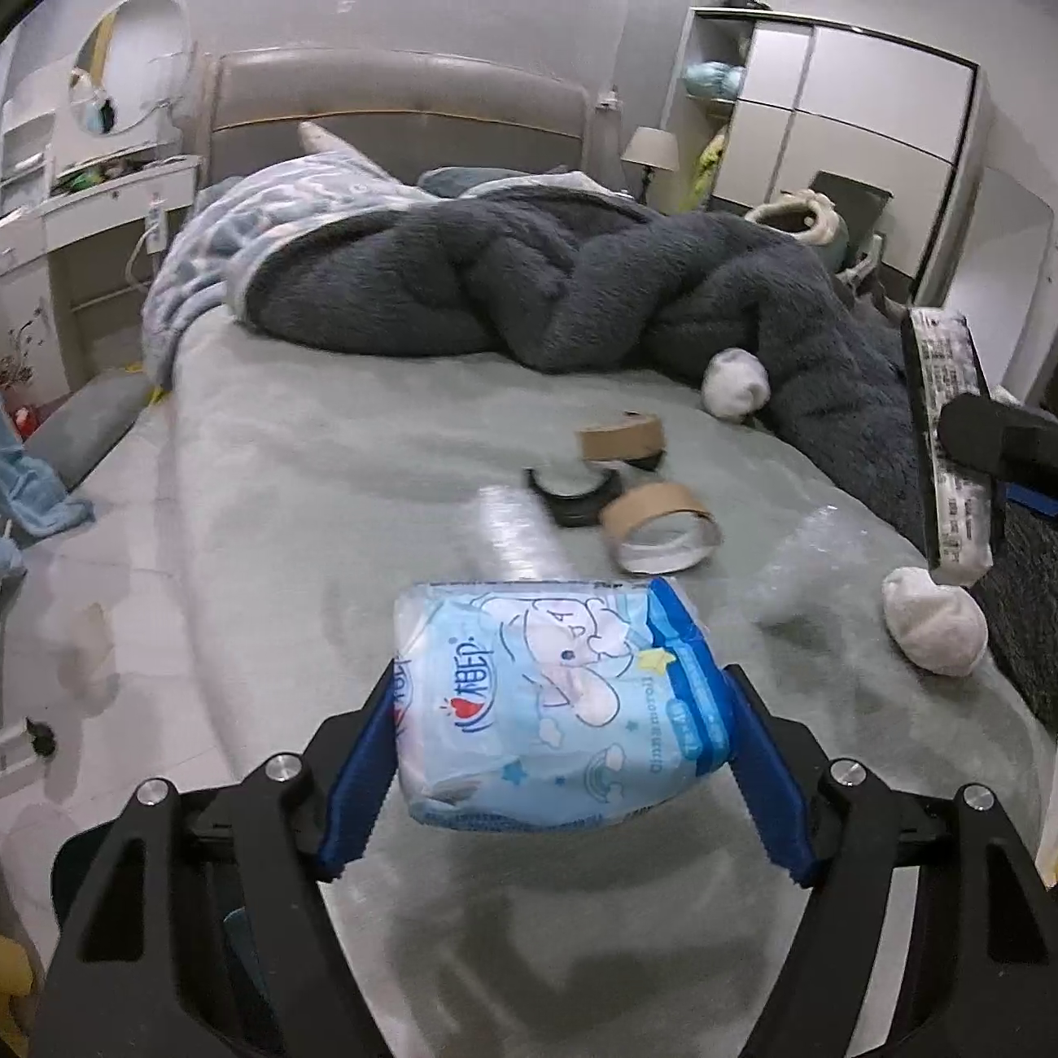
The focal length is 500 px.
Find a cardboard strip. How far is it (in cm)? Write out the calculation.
Pixel: (622, 440)
Edges: (579, 438), (664, 435)
Span in pixels = sqrt((664 - 579)**2 + (438 - 435)**2) = 85 px
Real span ~ 5.0 cm
Depth = focal length * real span / span in pixels = 500 * 5.0 / 85 = 29.4 cm
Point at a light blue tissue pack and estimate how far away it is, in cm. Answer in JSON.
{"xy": [557, 705], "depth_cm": 9.8}
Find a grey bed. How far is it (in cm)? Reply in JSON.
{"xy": [308, 505], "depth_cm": 24.3}
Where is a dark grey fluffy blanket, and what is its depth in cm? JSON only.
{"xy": [609, 286], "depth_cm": 37.4}
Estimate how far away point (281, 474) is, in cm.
25.9
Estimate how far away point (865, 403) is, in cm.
34.4
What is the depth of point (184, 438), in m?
0.310
